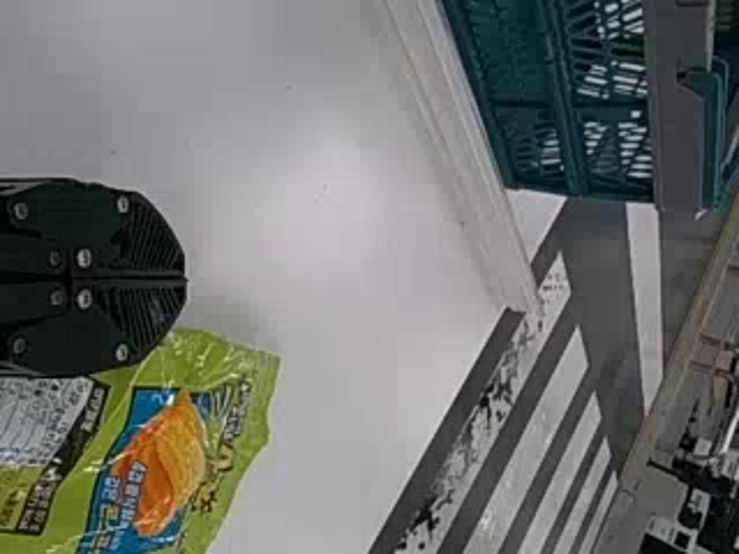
depth to point (x=673, y=462) = 5.938 meters
Euclidean point (x=696, y=315)–point (x=608, y=416) = 2.501 meters
Euclidean point (x=148, y=91)–point (x=673, y=462) = 7.106 meters
Distance (point (x=446, y=47), point (x=294, y=527)) = 0.331 meters
